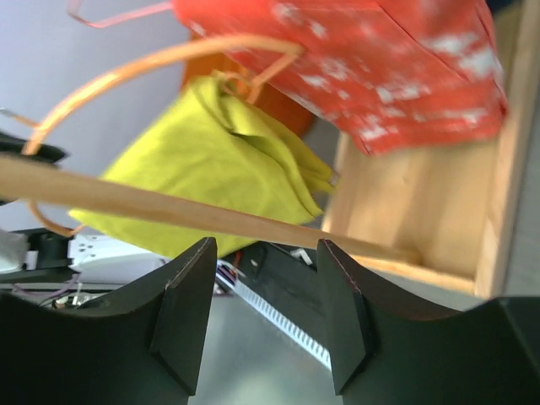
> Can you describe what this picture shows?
Two dark gripper fingers are in front of a wooden tray, a crumpled yellow cloth, a red and white patterned fabric item and a curved orange strip, with some electronic-looking parts and cables nearby.
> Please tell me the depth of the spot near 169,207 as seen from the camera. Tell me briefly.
About 18.3 cm from the camera.
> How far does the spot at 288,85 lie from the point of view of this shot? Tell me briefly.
Somewhere near 35.8 cm.
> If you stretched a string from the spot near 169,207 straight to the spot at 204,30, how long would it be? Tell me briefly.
Roughly 20.1 cm.
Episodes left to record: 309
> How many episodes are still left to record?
There are 309 episodes left to record.
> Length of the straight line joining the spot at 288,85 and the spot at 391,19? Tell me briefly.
Somewhere around 15.7 cm.
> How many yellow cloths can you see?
There is one yellow cloth.
